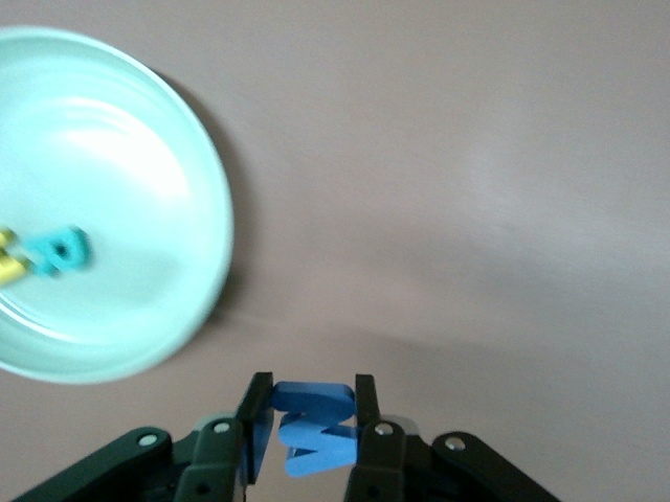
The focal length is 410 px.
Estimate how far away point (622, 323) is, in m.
0.271
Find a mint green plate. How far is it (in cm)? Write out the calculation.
Pixel: (106, 154)
Endpoints: (116, 49), (116, 379)
Span in the image = 379 - 49 = 330 px
True span ~ 18.7 cm
Distance = focal length * true span / span in the image = 410 * 18.7 / 330 = 23.2 cm
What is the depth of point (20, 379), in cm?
27.2
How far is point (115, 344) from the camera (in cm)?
25.7
